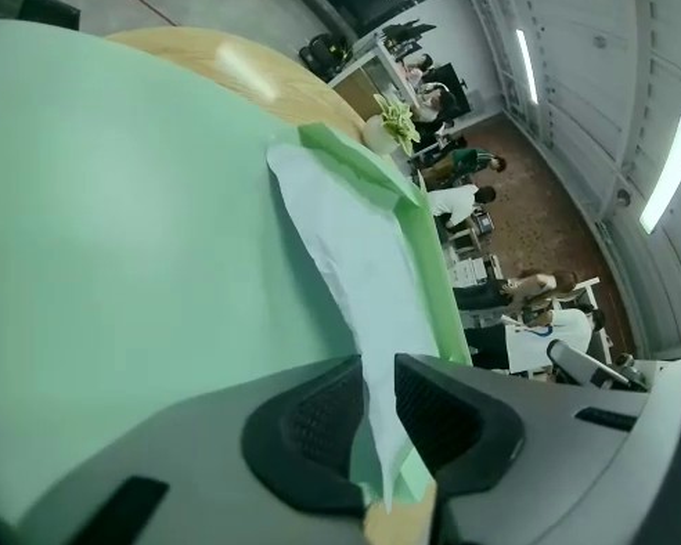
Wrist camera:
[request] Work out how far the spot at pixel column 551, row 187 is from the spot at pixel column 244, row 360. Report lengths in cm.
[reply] 437.4 centimetres
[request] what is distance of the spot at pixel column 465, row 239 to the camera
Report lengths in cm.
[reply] 305.0 centimetres
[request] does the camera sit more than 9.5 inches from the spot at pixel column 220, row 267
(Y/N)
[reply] N
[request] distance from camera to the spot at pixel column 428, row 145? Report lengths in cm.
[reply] 369.3 centimetres
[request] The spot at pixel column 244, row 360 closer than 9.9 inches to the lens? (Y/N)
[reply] Y
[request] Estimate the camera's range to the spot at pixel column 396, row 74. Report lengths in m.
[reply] 1.153 metres
